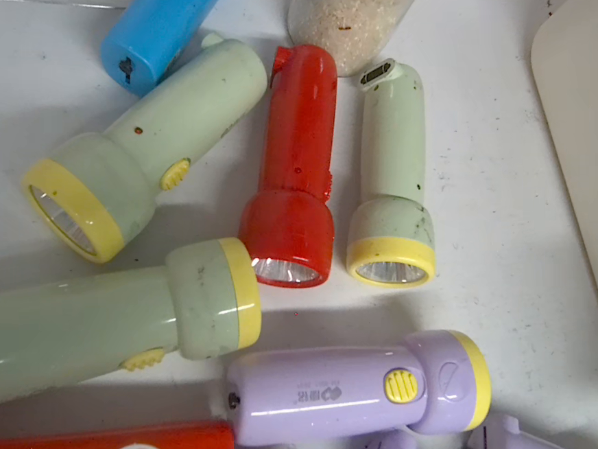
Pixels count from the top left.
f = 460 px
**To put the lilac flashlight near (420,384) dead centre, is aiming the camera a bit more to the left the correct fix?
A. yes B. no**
B.

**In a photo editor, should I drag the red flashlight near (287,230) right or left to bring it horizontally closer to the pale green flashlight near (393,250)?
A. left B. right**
B.

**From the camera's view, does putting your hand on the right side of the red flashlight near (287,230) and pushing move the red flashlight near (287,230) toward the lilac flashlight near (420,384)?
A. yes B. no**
B.

